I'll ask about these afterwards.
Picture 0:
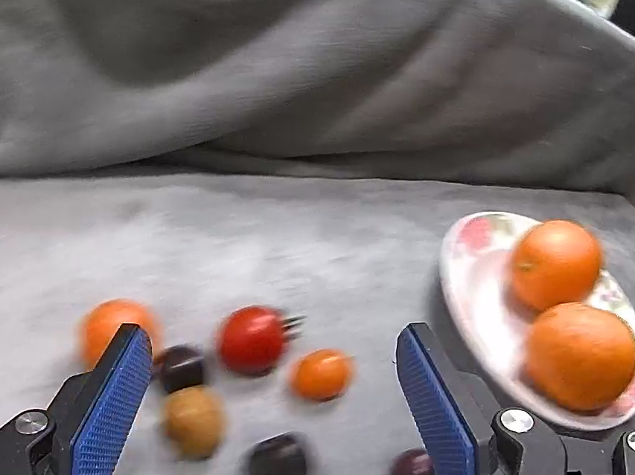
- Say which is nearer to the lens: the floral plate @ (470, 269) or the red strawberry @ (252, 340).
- the red strawberry
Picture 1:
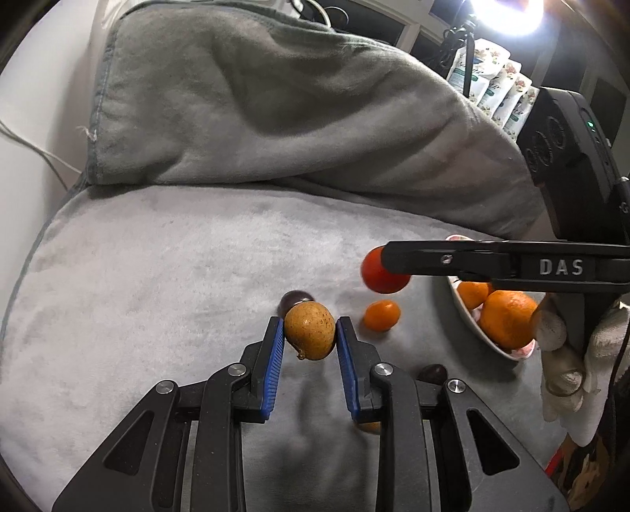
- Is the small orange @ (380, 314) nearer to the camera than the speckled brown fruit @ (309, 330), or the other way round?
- the speckled brown fruit
